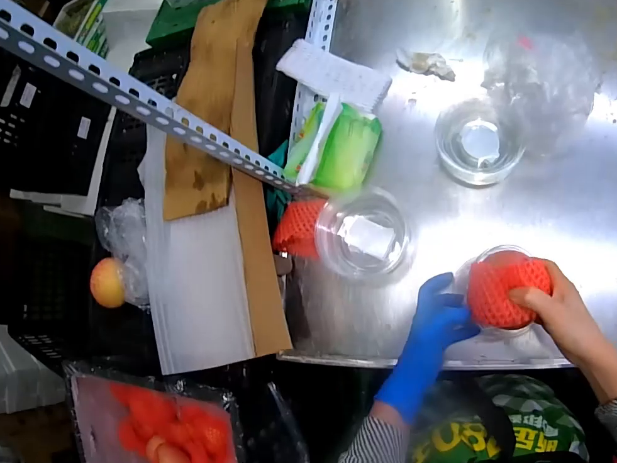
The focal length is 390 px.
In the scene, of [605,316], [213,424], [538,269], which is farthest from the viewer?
[213,424]

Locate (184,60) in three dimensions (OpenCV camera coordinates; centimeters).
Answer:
(-26.4, -32.4, 68.2)

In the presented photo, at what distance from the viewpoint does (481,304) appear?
1.168ft

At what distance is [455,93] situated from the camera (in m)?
0.550

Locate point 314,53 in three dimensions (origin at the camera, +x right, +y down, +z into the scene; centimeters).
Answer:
(-0.5, -28.5, 57.9)

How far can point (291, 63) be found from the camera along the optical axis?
57.3 cm

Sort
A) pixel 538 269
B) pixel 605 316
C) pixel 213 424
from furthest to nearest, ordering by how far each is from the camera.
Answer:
pixel 213 424
pixel 605 316
pixel 538 269

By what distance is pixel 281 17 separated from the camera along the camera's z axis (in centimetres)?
59.8

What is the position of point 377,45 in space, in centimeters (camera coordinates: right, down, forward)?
(10.0, -31.8, 59.9)

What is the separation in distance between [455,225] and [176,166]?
436mm

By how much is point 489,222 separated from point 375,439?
33.6 centimetres

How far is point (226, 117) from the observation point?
546mm

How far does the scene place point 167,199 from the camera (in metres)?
0.583

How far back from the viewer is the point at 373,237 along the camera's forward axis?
1.726 ft

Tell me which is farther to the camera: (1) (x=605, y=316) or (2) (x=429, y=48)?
(2) (x=429, y=48)

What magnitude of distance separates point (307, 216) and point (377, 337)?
7.68 inches

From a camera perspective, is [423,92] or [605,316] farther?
[423,92]

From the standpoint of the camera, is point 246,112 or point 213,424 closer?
point 246,112

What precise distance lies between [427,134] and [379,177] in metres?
0.098

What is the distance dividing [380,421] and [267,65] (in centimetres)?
53.6

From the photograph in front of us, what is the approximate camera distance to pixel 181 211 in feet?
1.860

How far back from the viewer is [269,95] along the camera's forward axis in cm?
58.8

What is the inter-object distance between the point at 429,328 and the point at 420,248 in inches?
6.93
